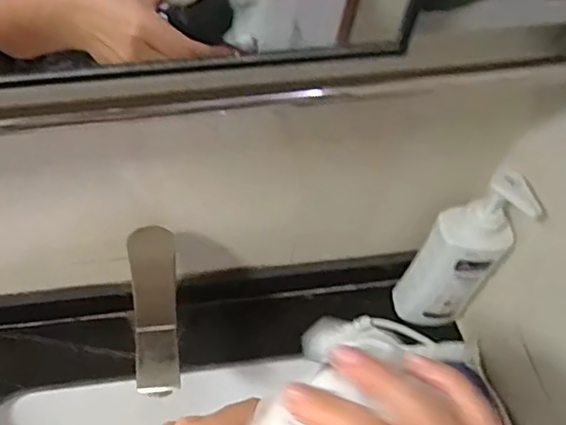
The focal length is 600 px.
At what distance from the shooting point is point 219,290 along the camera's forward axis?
0.70m

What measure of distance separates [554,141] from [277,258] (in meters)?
0.30

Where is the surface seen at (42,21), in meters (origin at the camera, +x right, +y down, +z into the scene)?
(-0.213, -0.168, 0.512)

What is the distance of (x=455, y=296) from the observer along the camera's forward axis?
68.0 cm

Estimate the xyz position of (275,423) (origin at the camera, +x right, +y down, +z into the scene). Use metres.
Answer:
(-0.004, 0.096, 0.267)

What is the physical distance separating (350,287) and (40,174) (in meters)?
0.40

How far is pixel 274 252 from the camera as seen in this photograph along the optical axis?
0.71 metres

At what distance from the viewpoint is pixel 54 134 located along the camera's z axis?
0.48m

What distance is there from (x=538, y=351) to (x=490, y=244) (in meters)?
0.12

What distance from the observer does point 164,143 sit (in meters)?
0.54

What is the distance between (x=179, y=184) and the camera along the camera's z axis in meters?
0.61

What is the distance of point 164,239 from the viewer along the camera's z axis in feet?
1.79

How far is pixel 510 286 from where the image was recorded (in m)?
0.67

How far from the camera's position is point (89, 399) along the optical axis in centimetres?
64.2

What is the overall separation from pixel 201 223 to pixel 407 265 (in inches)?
9.83

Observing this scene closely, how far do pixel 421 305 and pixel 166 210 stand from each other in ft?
1.01

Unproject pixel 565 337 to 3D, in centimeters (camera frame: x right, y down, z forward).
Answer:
(26.0, 11.9, 59.9)
